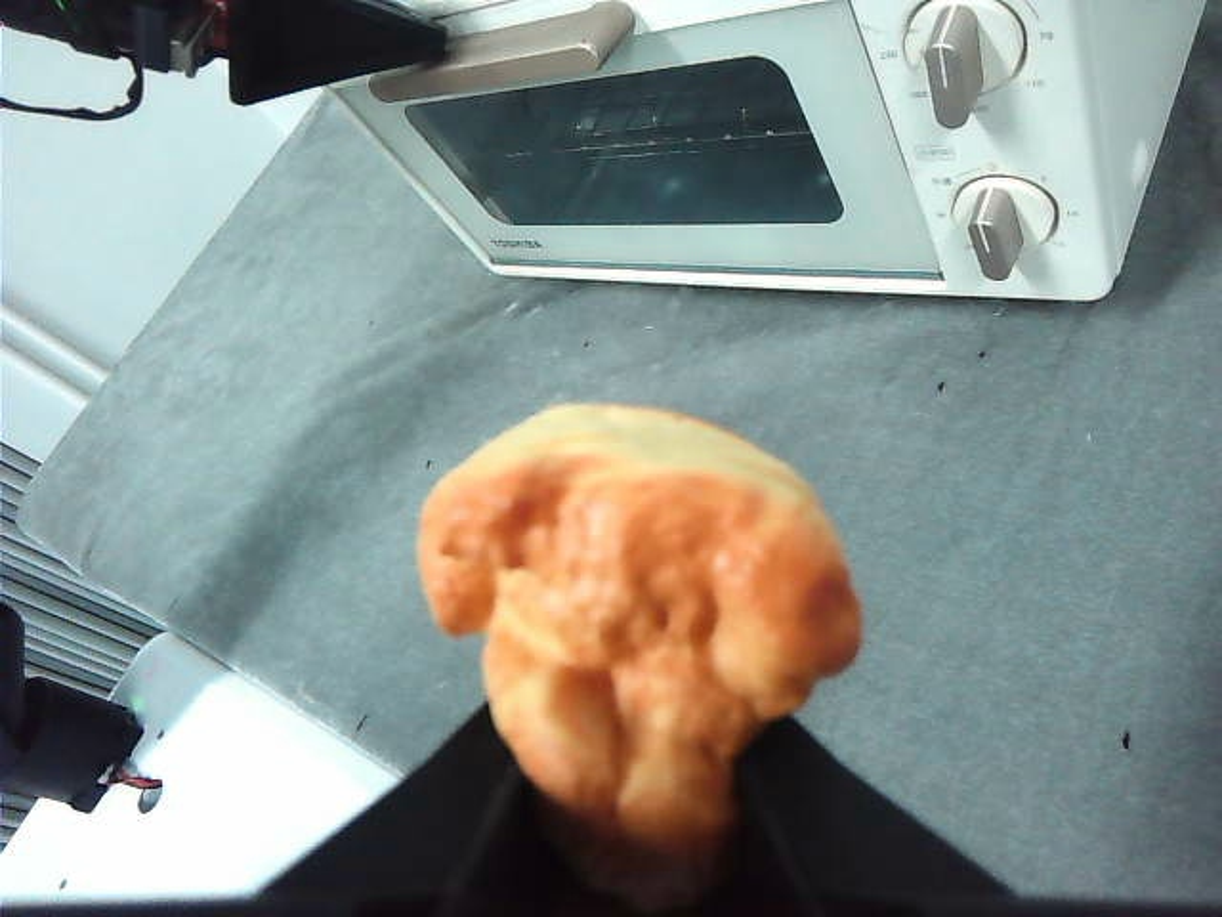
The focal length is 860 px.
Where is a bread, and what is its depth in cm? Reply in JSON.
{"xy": [640, 612], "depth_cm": 8.1}
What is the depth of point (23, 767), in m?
0.478
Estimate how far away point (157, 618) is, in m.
0.587
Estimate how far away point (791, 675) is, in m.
0.080
